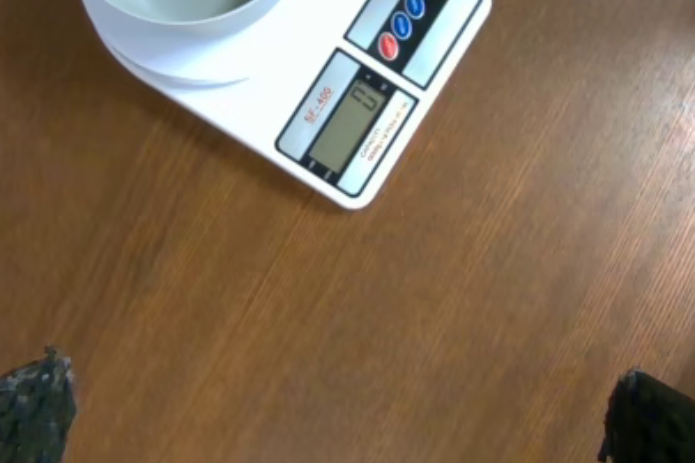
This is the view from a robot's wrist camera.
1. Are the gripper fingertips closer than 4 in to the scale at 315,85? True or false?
false
